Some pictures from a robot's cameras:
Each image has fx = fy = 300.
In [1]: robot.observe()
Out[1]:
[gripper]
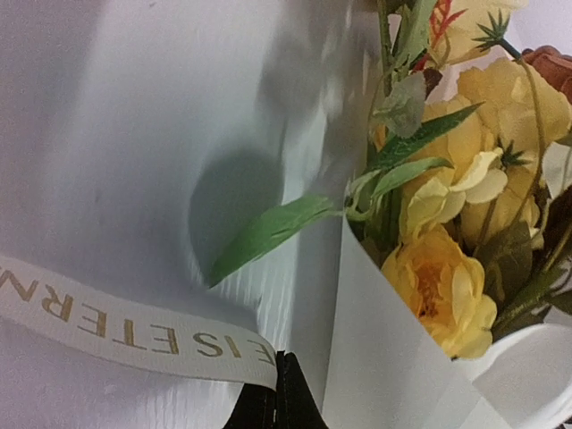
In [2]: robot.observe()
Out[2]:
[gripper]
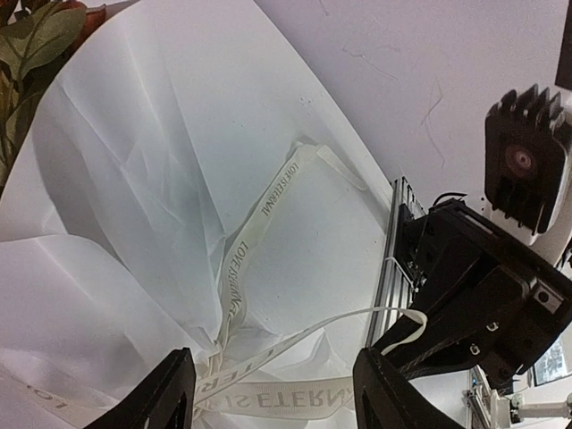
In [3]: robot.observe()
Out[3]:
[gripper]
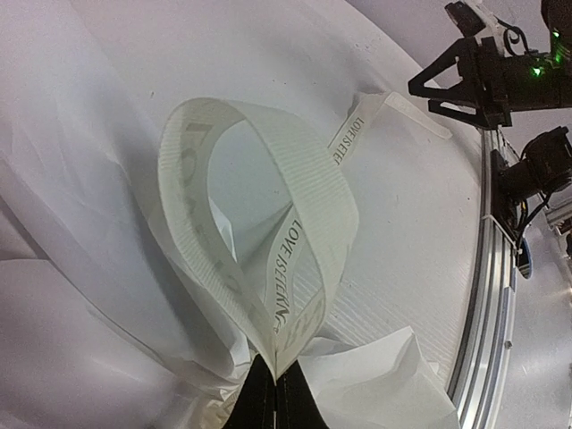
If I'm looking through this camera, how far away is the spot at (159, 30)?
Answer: approx. 24.8 centimetres
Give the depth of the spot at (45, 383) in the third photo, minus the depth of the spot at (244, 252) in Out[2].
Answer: -16.4 centimetres
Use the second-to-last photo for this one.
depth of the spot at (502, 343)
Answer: approx. 11.6 centimetres
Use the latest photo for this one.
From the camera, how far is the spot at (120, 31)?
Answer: approx. 22.7 centimetres
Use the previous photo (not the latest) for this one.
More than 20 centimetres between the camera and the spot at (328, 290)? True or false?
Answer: true
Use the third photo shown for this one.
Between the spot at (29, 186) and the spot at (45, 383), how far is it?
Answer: approx. 12.1 centimetres
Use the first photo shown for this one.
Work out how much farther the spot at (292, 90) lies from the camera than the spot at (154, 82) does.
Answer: approx. 2.7 centimetres
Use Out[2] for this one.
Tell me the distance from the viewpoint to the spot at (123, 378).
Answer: approx. 10.9 centimetres
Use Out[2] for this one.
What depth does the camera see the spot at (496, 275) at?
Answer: approx. 10.9 centimetres
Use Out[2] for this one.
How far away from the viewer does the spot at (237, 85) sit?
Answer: approx. 38.8 centimetres
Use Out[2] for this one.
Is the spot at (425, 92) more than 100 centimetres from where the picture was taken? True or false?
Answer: false
